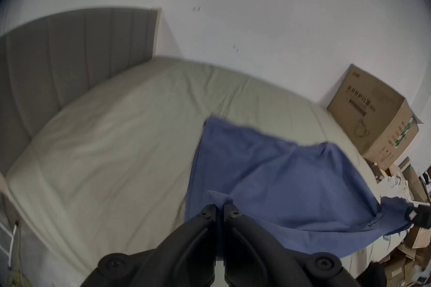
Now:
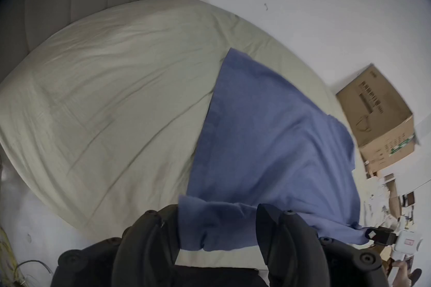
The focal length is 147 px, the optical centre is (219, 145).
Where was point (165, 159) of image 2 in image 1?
[151, 240]
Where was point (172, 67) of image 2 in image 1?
[148, 157]
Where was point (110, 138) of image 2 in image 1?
[111, 227]
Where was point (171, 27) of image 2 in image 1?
[146, 106]
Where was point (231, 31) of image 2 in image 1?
[204, 90]
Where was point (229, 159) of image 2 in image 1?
hidden
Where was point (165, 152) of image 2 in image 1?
[150, 235]
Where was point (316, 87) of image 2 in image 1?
[301, 113]
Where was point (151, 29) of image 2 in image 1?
[129, 114]
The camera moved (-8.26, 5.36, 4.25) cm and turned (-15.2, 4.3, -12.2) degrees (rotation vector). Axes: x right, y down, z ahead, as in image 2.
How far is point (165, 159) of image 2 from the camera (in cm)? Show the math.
In image 1: (151, 240)
Lens distortion: too large to triangulate
Depth by eye ≈ 15.8 cm
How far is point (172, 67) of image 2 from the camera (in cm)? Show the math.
In image 1: (148, 157)
Lens distortion: too large to triangulate
Depth by eye ≈ 22.8 cm
